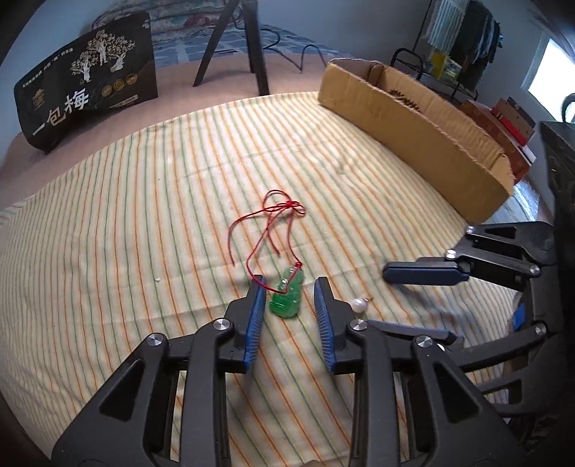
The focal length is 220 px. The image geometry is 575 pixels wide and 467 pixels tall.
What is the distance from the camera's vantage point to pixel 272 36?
666 mm

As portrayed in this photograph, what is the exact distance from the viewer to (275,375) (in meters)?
0.100

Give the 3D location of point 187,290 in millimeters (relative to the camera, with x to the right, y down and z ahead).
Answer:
(-59, 37, 117)

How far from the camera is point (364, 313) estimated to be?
0.409ft

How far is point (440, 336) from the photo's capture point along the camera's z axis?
0.081 m

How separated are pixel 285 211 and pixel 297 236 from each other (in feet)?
0.070

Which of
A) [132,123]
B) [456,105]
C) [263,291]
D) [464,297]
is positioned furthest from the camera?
[456,105]

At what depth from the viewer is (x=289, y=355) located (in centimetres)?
10.7

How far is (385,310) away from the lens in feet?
0.418

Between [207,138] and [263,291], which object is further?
[207,138]

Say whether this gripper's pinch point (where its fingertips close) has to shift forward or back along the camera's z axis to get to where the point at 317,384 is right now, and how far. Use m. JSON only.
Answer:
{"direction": "back", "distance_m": 0.032}

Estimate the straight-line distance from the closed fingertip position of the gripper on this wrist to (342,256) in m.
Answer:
0.042

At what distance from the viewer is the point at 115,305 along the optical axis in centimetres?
10.1

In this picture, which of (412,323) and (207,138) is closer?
(412,323)

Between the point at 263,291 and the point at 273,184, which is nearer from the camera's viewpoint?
the point at 263,291

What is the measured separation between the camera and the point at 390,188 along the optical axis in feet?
0.619

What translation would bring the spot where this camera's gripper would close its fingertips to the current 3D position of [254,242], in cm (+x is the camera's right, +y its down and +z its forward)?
(-2.1, -2.5, 1.0)

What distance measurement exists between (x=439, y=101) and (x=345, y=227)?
0.304 m

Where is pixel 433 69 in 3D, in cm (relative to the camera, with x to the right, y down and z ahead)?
(135.0, -147.2, 132.4)

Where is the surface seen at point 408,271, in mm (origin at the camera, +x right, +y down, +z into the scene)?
(77, 28, 126)

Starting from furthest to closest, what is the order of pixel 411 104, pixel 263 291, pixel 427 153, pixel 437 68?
1. pixel 437 68
2. pixel 411 104
3. pixel 427 153
4. pixel 263 291

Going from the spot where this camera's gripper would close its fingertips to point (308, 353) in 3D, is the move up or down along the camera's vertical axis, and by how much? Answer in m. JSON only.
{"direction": "down", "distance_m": 0.035}

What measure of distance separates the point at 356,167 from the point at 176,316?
7.45 inches

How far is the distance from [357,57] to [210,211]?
2147mm

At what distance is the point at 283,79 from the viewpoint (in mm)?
311

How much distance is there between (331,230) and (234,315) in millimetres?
94

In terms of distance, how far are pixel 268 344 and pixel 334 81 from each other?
0.880 ft
